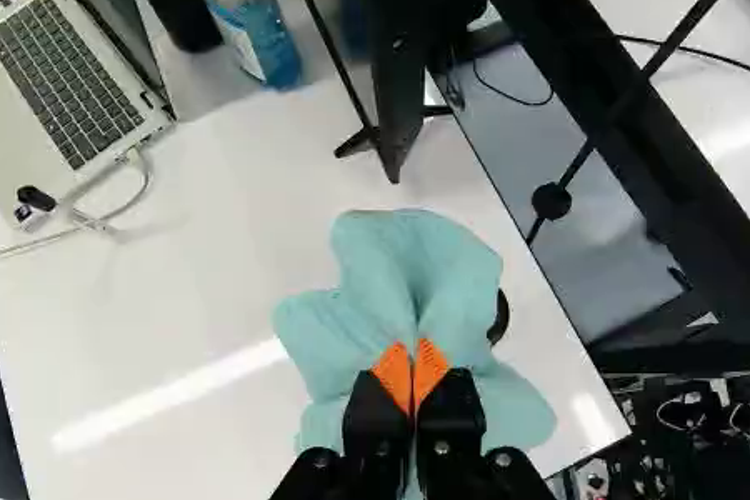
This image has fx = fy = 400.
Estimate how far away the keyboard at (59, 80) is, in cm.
50.6
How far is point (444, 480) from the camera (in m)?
0.12
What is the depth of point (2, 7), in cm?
53.7
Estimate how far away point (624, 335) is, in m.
1.20
